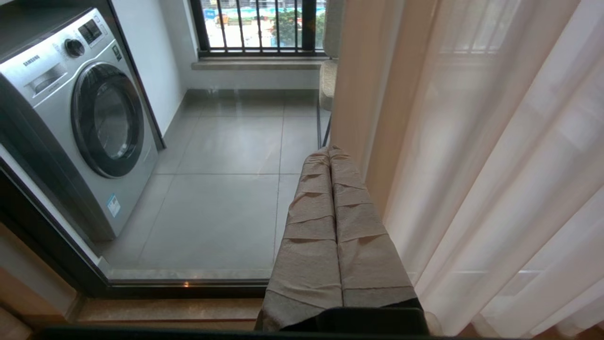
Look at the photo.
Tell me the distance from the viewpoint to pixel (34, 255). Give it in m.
Around 0.909 m
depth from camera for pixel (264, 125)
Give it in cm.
Around 178.6 cm
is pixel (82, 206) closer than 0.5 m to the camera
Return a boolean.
False
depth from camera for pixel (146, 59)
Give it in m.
Around 1.461 m
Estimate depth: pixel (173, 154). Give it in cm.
Around 163.0 cm
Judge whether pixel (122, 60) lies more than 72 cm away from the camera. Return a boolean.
True
